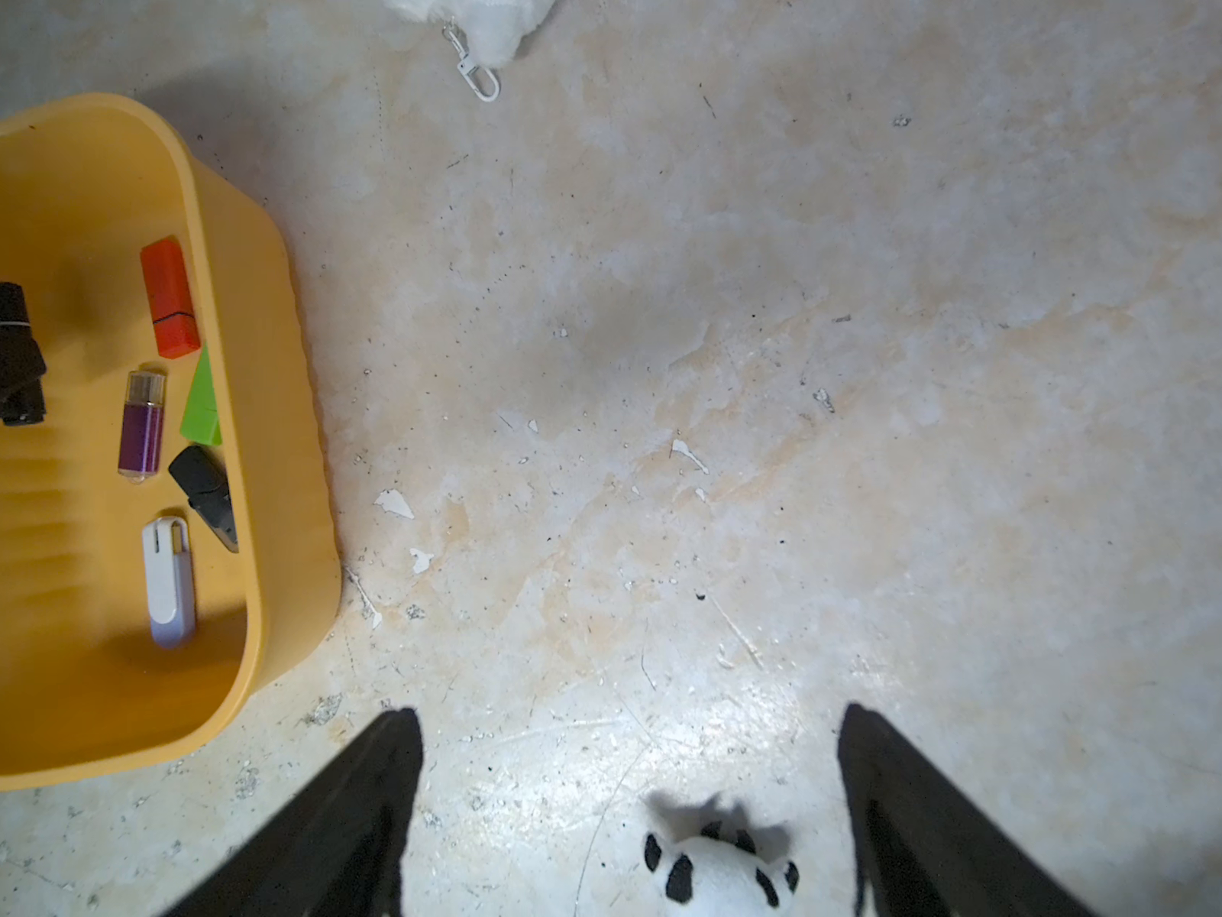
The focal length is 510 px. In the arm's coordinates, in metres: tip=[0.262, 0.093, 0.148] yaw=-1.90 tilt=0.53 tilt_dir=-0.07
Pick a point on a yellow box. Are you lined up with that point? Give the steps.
Yellow box: pixel (43, 692)
Spot straight below the gripper: (652, 585)
Gap right in the picture ≈ -0.272 m
Gap up in the picture ≈ -0.046 m
Picture right, in the arm's axes = (cos(yaw), sin(yaw)) = (cos(-1.90), sin(-1.90)) = (-0.323, -0.946)
Picture up, in the arm's axes = (-sin(yaw), cos(yaw)) = (0.946, -0.323)
Move = gap right × picture right + gap up × picture up = -0.272 × (-0.323, -0.946) + (-0.046) × (0.946, -0.323) = (0.044, 0.272) m
Goal = tip + move = (0.262, 0.093) + (0.044, 0.272) = (0.306, 0.365) m
Distance to move = √(0.044² + 0.272²) = 0.276 m
Lined up (within 0.02 m)? 0.276 ≥ 0.02, so no
